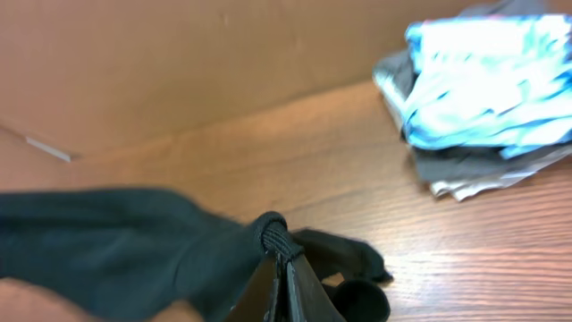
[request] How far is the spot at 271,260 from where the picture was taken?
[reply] approx. 8.2cm
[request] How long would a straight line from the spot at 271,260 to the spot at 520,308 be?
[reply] approx. 44.3cm
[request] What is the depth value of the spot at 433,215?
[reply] approx. 45.6cm
